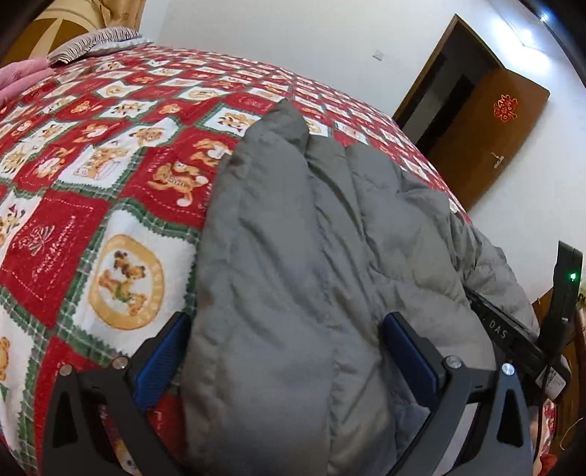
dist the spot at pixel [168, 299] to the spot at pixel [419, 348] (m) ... 0.118
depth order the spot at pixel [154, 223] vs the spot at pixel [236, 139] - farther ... spot at pixel [236, 139]
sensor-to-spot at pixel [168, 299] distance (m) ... 0.099
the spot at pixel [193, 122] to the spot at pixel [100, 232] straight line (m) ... 0.170
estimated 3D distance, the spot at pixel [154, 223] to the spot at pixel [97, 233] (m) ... 0.038
